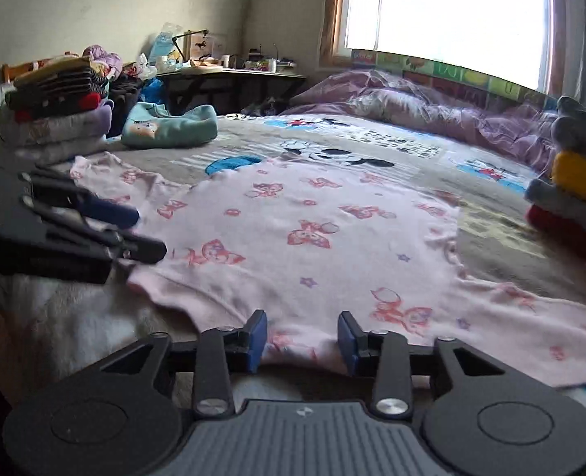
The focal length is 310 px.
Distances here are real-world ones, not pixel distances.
As the crow flies, the spot at <266, 85> to the spot at <266, 34> is 41.0 cm.
Comparing how far the spot at <404, 31> and the spot at <265, 133> are from the camera, the farther is the spot at <404, 31>.
Comparing the spot at <266, 85> and the spot at <524, 314>, the smaller distance from the camera belongs to the spot at <524, 314>.
The camera is separated from the spot at <565, 272> by 25.0 cm.
From the viewpoint of this photo, the spot at <266, 34> is 190.1 cm away.
The spot at <286, 347> has a depth from the camera of 14.9 cm.
Between the spot at <265, 133> and the spot at <404, 31>, the distance is 145.8 cm.
